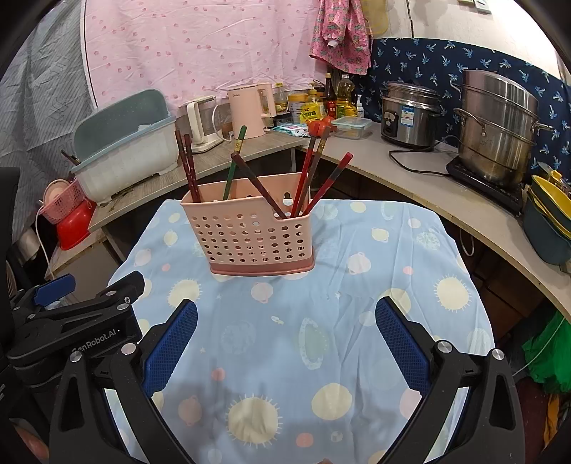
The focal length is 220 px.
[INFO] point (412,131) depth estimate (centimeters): 66.4
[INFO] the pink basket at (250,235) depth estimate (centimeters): 31.7
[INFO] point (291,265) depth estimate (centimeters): 35.9
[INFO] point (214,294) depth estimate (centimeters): 34.5
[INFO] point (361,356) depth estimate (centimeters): 24.1
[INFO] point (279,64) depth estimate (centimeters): 87.8
